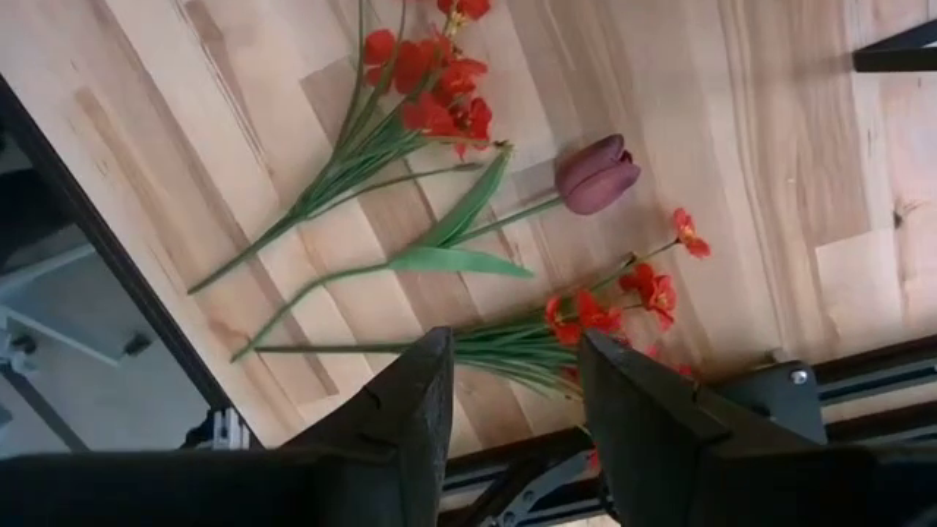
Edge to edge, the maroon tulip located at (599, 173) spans 0.043 m.
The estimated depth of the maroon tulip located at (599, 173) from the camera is 0.264 m.
